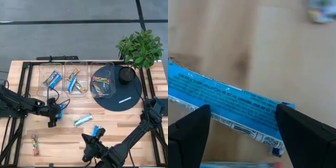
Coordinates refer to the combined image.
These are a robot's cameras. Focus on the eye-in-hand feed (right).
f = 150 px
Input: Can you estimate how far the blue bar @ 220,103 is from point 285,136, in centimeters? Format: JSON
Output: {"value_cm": 4.8}
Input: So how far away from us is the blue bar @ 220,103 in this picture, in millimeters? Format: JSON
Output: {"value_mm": 108}
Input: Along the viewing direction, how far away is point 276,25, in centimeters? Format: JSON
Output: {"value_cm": 14.6}
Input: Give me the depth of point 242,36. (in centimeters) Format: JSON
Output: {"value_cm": 14.1}
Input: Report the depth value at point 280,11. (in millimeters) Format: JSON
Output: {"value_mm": 149}
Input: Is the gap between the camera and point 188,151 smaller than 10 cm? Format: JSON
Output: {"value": true}
